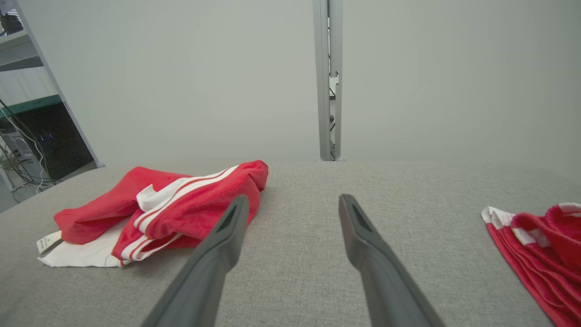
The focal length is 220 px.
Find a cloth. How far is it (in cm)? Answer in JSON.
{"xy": [174, 214], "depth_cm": 21.8}
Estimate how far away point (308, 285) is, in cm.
20.1
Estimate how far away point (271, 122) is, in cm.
71.8
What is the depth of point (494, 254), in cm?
21.0
